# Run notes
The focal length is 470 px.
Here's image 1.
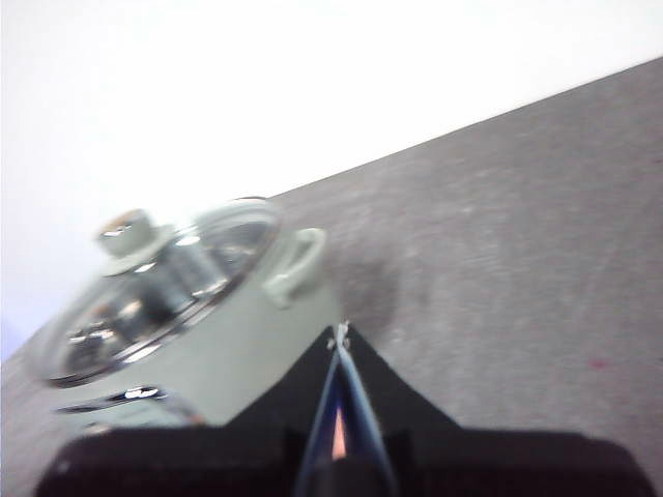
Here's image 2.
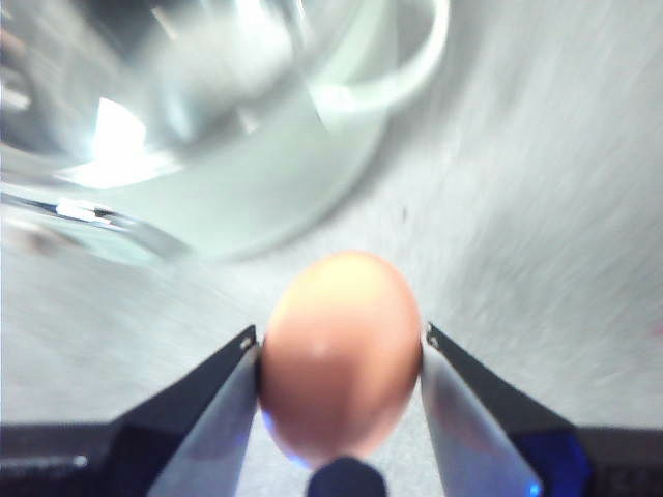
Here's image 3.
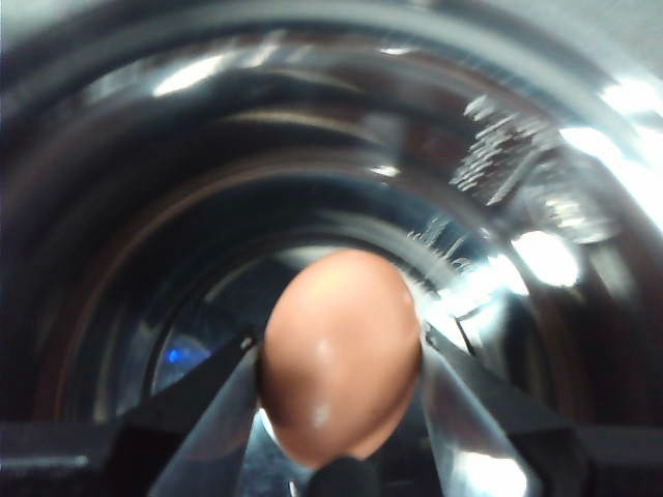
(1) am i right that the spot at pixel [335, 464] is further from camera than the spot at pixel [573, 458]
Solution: Yes.
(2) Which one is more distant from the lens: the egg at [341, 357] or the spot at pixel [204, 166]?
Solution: The spot at pixel [204, 166] is further.
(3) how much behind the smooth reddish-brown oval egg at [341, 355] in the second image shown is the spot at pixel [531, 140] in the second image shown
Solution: Roughly 7.6 inches farther from the camera.
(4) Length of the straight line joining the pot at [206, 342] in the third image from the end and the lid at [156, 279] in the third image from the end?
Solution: roughly 4.7 inches
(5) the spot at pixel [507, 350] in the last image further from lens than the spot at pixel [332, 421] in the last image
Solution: Yes.
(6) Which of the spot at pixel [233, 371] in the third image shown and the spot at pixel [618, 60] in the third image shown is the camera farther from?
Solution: The farther one is the spot at pixel [618, 60] in the third image shown.
